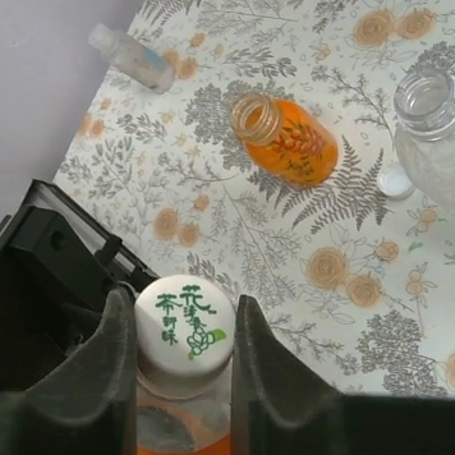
the depth move for the white cap near 185,315 to reach the slim orange bottle, relative to the camera, is farther
The horizontal direction the white cap near 185,315 must move in the image to reach the slim orange bottle is right.
In image terms, the vertical direction the white cap near 185,315 must move to reach the slim orange bottle is up.
